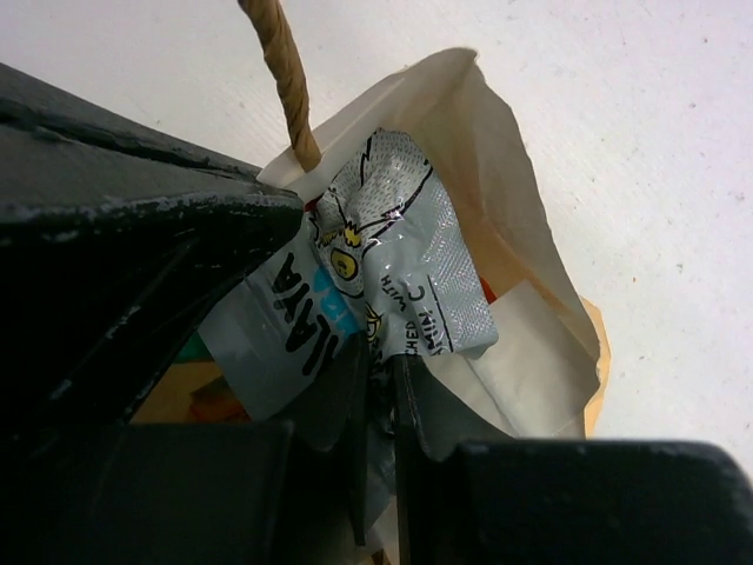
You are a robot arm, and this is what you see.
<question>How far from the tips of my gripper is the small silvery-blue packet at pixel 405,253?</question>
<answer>1.6 inches</answer>
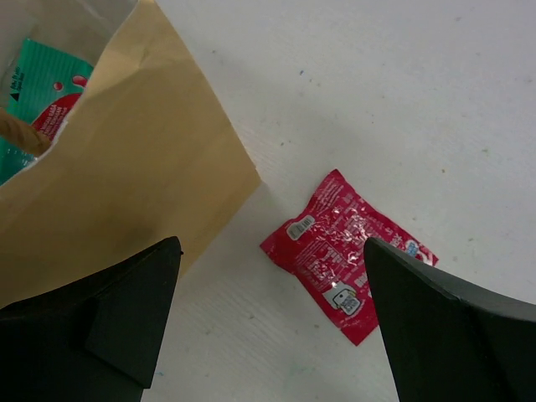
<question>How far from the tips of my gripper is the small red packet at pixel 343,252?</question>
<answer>4.4 inches</answer>
